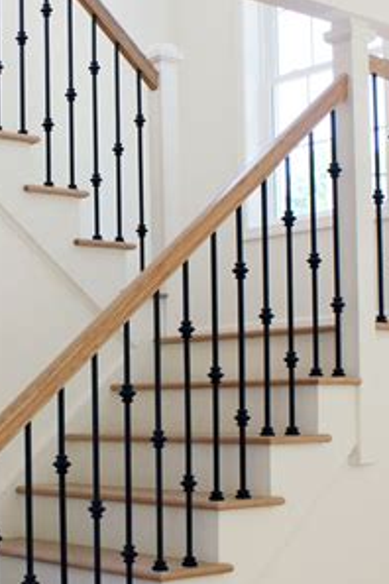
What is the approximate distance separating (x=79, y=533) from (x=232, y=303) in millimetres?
2029

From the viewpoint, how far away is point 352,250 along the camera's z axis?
389 centimetres

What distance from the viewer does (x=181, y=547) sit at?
11.3 feet

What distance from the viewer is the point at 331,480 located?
3677mm

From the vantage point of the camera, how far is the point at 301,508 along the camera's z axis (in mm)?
3550

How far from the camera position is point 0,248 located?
14.3 ft

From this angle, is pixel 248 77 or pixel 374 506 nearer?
pixel 374 506

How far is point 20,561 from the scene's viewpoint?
3758 mm

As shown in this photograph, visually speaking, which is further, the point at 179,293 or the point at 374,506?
the point at 179,293

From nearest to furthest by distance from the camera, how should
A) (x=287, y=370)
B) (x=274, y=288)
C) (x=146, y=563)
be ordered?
(x=146, y=563) → (x=287, y=370) → (x=274, y=288)

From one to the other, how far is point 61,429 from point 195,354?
4.30 feet

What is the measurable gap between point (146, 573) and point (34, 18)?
11.6 feet

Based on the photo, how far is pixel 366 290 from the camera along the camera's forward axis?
3865 millimetres

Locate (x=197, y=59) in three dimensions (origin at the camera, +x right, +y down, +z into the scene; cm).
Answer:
(1, -119, 610)

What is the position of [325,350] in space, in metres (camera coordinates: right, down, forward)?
(0.45, 0.21, 4.02)

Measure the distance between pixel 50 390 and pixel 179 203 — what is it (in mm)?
2624

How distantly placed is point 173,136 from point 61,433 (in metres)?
2.48

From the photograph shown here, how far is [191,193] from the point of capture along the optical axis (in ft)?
19.7

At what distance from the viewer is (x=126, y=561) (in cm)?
317

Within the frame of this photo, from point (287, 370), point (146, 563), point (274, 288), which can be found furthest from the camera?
point (274, 288)

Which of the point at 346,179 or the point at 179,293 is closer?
the point at 346,179

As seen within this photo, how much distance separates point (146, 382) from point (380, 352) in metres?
0.98

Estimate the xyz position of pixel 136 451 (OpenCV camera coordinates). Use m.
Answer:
(-0.20, 0.56, 4.00)
